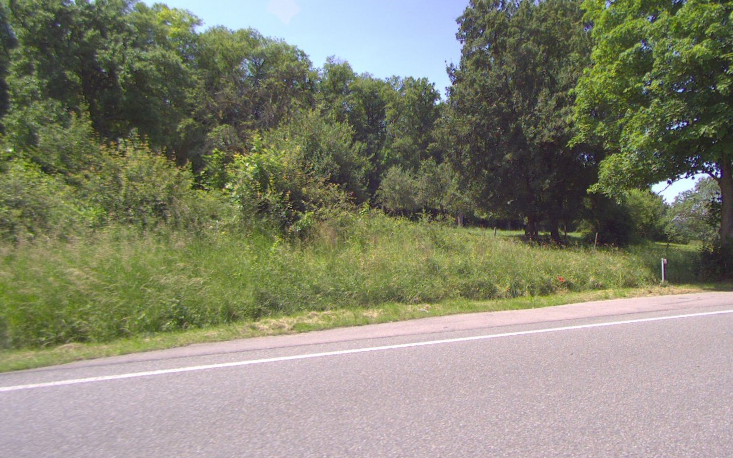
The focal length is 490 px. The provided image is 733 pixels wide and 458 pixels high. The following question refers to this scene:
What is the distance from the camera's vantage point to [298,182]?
16151mm

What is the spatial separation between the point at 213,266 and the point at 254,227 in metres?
2.67

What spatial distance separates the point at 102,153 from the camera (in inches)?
531

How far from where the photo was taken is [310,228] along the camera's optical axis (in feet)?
47.8

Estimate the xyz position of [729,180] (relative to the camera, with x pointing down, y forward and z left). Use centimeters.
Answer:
(-194, 1933, -1502)

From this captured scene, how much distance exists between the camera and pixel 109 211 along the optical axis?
35.7 ft

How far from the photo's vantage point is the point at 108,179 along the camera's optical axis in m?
13.0

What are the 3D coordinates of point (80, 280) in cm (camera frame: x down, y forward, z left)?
(90, 930, 513)

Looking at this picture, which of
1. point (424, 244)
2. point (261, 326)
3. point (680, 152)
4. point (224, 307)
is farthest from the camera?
point (680, 152)

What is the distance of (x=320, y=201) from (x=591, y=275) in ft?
33.5

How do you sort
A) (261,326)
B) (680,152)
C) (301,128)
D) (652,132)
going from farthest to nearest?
(301,128) > (680,152) > (652,132) > (261,326)

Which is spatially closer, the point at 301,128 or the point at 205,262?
the point at 205,262

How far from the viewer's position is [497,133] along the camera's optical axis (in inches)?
1125

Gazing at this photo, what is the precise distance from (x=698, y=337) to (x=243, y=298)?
8.24m

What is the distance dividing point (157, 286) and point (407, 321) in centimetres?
505

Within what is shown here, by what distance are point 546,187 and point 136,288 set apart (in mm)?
24804

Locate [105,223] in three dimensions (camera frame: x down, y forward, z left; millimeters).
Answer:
(-118, 11655, 5876)

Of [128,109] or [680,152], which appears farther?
[128,109]

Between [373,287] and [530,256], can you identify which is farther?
[530,256]

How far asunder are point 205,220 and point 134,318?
460 centimetres

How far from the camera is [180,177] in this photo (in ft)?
43.8

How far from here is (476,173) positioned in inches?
1081

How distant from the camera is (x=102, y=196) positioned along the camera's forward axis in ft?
42.3
